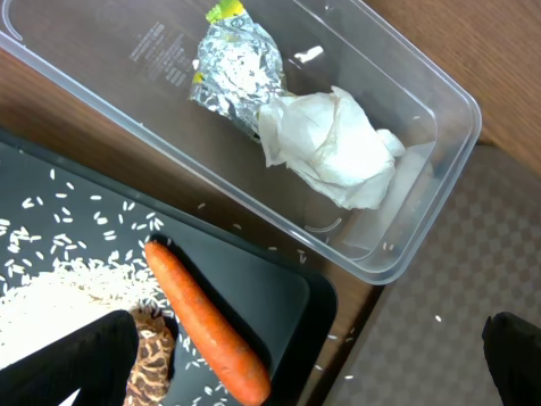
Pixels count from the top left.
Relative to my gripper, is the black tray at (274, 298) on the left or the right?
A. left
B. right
A. left
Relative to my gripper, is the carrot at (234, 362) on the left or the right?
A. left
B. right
A. left
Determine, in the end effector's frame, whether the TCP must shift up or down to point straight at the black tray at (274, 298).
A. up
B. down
B. down
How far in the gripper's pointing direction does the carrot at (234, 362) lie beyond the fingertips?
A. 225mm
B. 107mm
B. 107mm
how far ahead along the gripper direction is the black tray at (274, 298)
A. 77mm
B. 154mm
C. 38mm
B. 154mm
